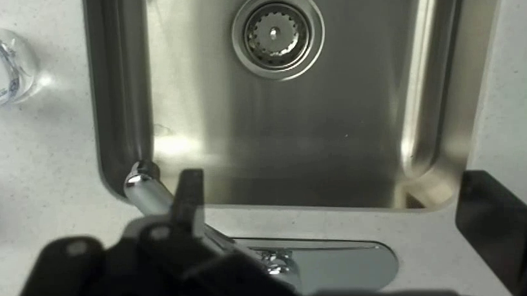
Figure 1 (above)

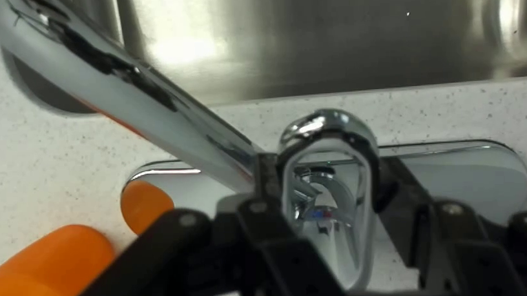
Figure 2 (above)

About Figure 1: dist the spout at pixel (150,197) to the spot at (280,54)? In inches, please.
roughly 13.1 inches
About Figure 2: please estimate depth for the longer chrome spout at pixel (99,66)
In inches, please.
That's 6.2 inches.
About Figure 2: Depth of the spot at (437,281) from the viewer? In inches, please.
Around 4.5 inches.
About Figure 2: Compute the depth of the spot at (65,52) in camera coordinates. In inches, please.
About 5.9 inches from the camera.
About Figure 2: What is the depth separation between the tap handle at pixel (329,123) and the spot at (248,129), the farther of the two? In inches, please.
About 5.2 inches.
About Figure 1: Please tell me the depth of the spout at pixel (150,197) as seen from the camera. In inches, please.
The camera is 13.1 inches from the spout at pixel (150,197).
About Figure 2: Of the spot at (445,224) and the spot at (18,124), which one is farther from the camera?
Looks like the spot at (18,124).
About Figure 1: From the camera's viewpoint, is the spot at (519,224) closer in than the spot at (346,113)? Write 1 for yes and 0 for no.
1
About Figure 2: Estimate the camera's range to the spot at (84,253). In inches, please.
I'd say 11.8 inches.
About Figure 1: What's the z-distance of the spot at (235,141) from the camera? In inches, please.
It's roughly 25.0 inches from the lens.
